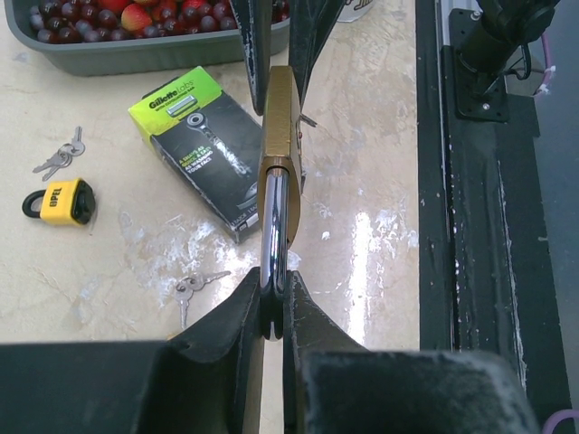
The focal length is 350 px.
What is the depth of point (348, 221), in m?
0.405
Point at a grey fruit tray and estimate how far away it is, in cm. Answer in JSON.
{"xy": [220, 47], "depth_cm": 43.1}
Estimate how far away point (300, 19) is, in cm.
14.7
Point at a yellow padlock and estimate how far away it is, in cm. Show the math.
Pixel: (69, 203)
Endpoints: (23, 202), (95, 202)
Span in pixels = 95 - 23 = 72 px
True span ≈ 7.2 cm
Distance = focal length * true span / span in pixels = 350 * 7.2 / 72 = 35.0 cm
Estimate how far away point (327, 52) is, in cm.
49.3
